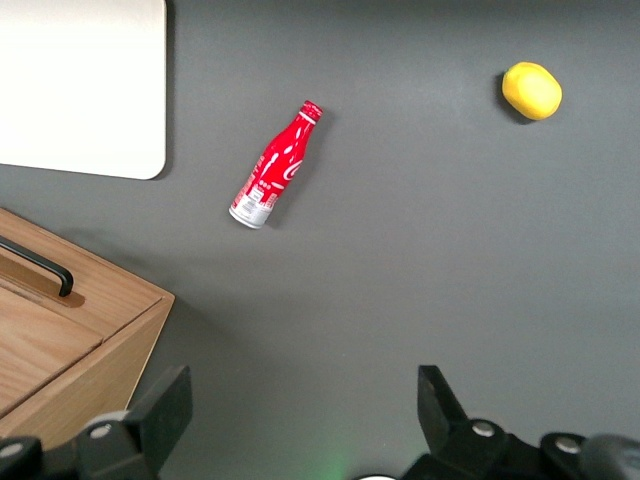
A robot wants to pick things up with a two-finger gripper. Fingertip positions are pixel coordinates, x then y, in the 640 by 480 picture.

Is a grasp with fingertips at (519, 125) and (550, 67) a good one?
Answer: Yes

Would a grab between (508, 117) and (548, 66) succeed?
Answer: Yes

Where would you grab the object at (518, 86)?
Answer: [[506, 114], [549, 70]]

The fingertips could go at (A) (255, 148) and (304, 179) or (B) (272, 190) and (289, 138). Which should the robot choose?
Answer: A

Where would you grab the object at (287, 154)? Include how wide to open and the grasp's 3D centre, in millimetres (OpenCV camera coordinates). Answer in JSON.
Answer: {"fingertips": [[258, 150], [301, 178]], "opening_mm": 72, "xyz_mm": [-62, -106, 536]}

